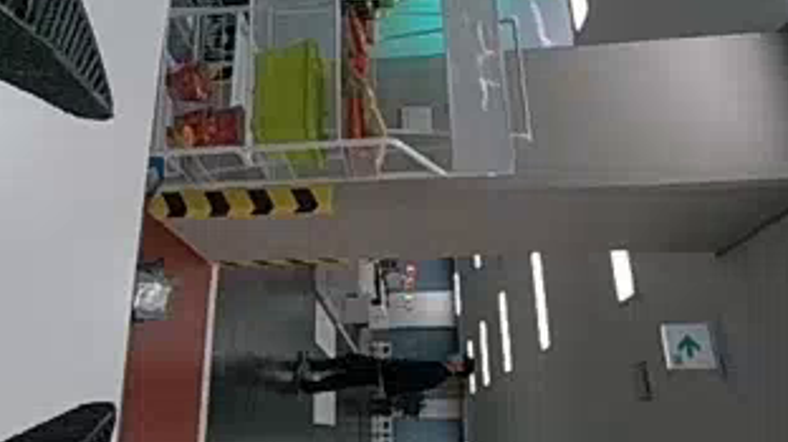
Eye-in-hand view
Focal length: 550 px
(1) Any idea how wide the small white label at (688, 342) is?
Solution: Approx. 0.24 m
